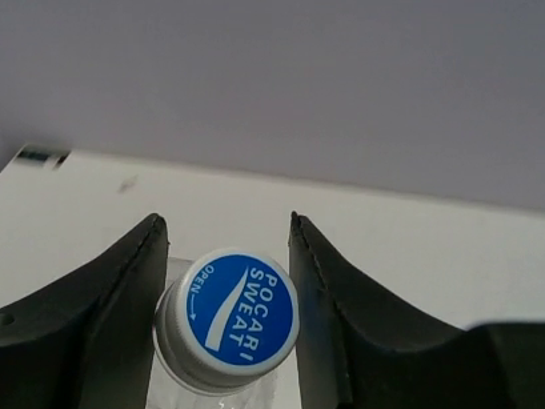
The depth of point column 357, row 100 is 59 centimeters.
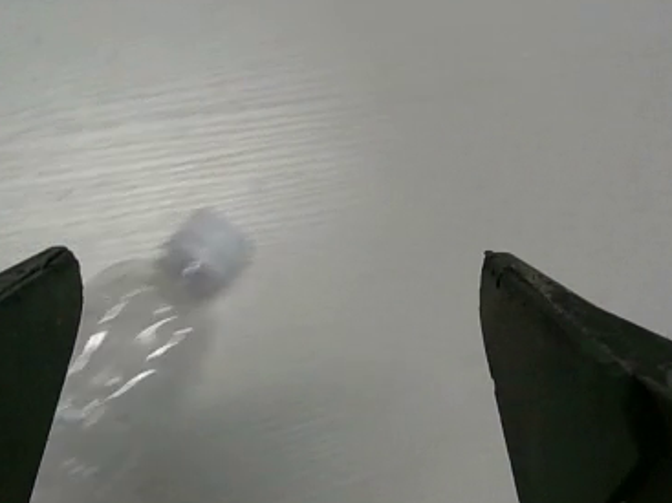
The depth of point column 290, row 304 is 34 centimeters.
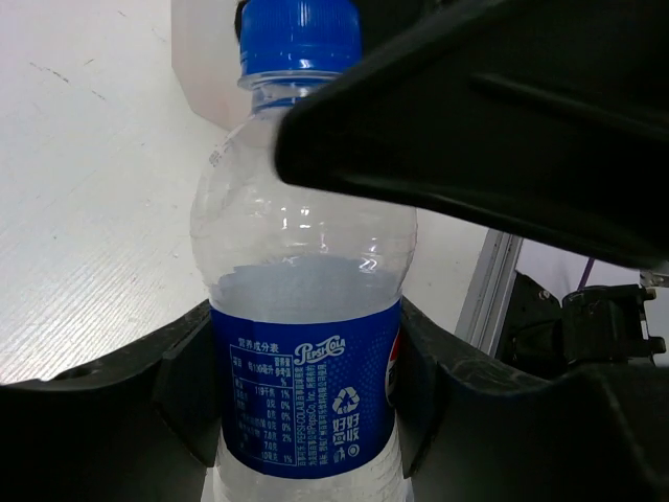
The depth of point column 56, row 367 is 29 centimeters.
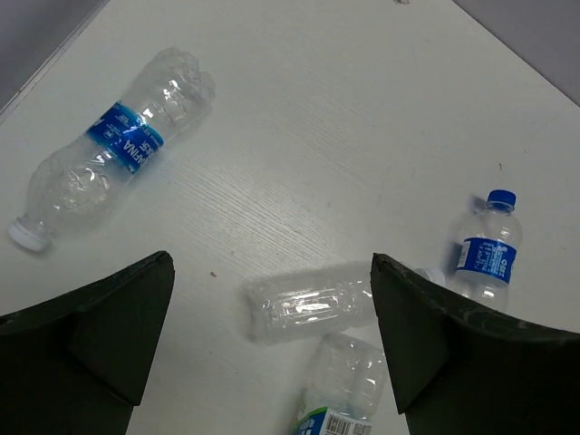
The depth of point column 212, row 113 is 39 centimeters.
